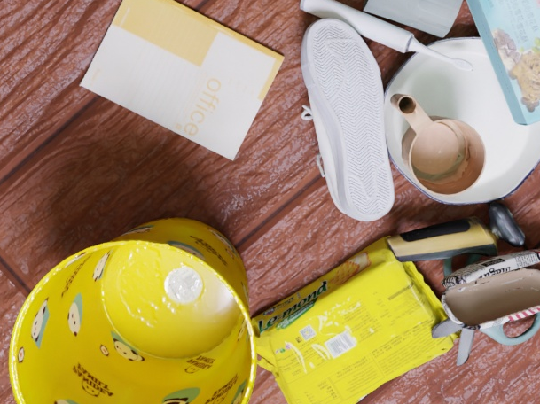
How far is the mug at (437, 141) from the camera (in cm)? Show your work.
Endpoints: (392, 95), (473, 183)
Physical size ≈ 13.5 cm
Size in the image = √((473 − 392)² + (183 − 95)²) = 120 px
Focal length ≈ 810 px
Depth = focal length × physical size ÷ size in the image = 810 × 13.5 ÷ 120 = 91.1 cm
